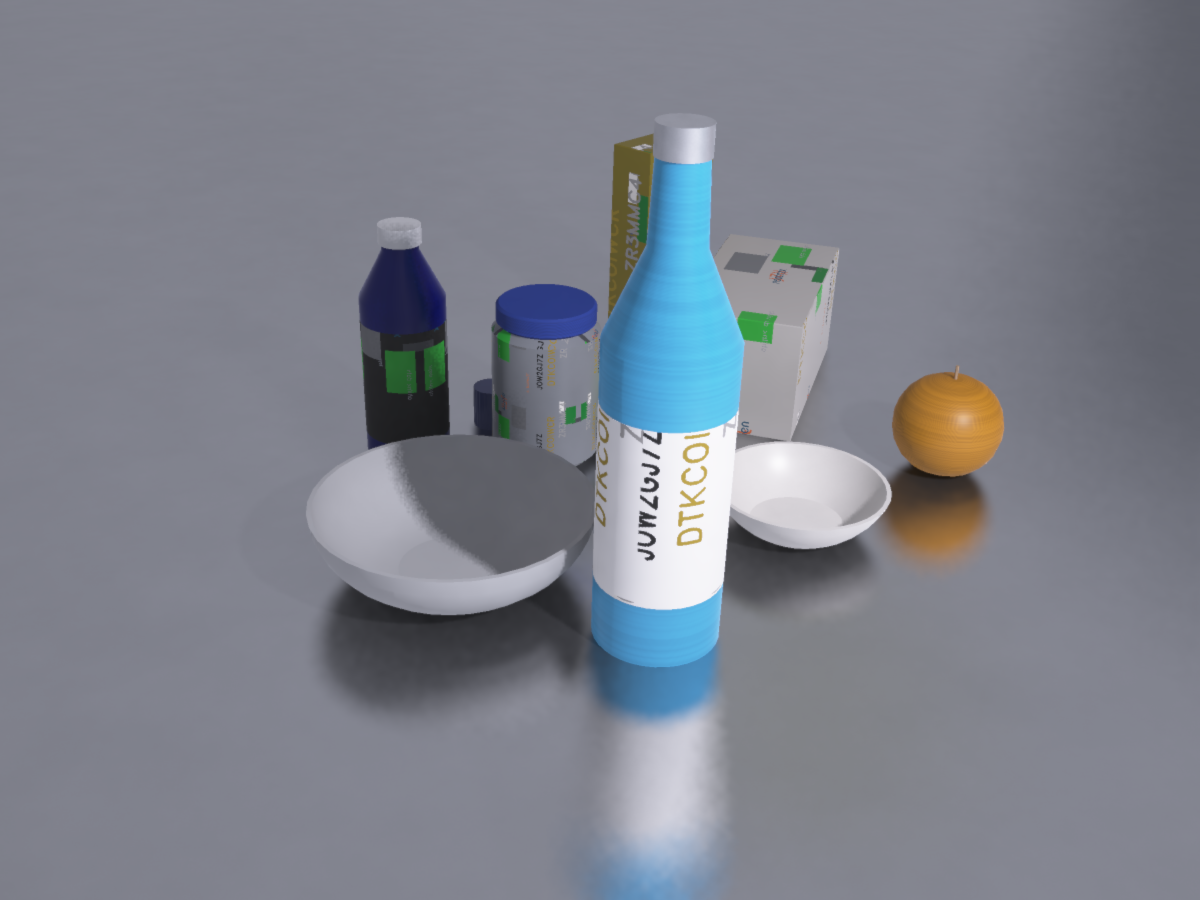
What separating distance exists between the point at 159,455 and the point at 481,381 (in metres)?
0.241

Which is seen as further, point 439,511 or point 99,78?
point 99,78

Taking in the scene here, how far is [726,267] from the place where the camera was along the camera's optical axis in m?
1.044

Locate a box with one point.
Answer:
(778, 325)

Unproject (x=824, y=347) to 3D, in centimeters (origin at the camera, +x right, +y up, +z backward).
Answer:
(19.4, 8.9, -111.5)

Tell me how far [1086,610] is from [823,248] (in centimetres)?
41.6

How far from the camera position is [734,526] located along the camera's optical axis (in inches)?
34.31

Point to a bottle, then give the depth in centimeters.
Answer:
(403, 340), 88.9 centimeters

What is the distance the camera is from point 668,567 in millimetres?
702

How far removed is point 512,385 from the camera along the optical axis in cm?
89.8

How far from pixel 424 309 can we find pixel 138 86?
127.9cm

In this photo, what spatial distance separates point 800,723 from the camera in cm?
69.5

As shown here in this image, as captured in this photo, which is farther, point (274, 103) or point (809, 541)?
point (274, 103)

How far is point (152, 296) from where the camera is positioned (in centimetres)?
120.4

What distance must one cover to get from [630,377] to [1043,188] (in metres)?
1.123

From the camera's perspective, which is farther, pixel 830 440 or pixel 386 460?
pixel 830 440

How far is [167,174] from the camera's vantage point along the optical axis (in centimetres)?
154.6

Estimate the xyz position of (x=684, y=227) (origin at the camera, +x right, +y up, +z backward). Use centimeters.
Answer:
(4.2, 10.9, -63.5)

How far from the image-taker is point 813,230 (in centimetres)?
143.1
